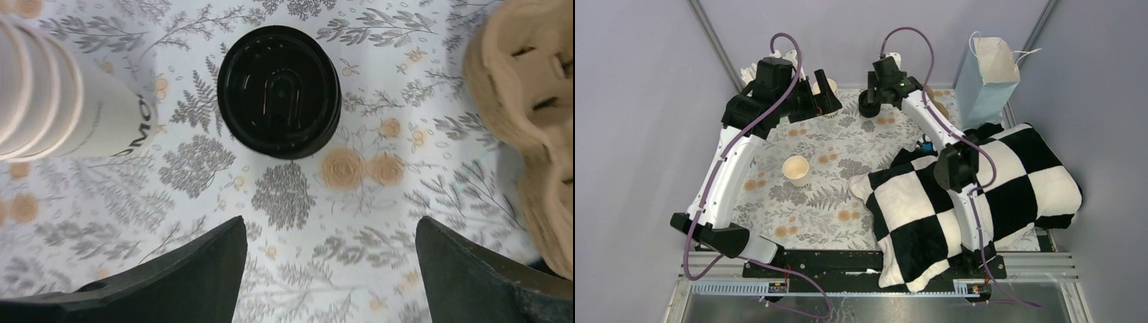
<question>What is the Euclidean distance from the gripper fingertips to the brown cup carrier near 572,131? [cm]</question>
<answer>~19.1 cm</answer>
